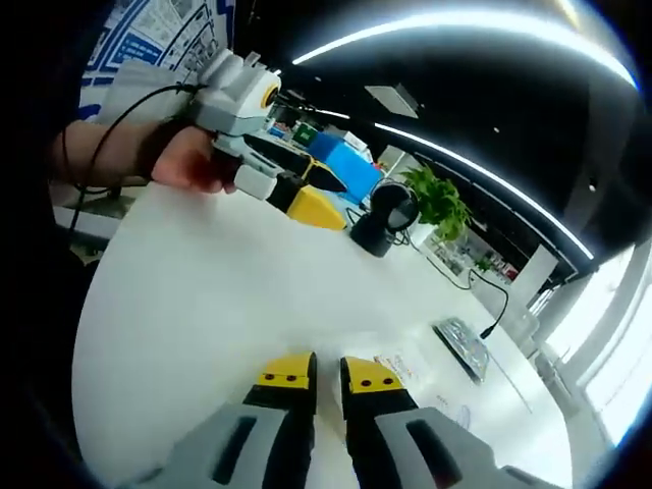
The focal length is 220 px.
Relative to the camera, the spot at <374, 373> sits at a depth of 8.9 cm.
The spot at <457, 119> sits 261.1 cm from the camera.
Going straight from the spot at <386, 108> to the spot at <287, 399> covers 490.5 cm.
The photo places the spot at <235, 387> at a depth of 8.1 cm.
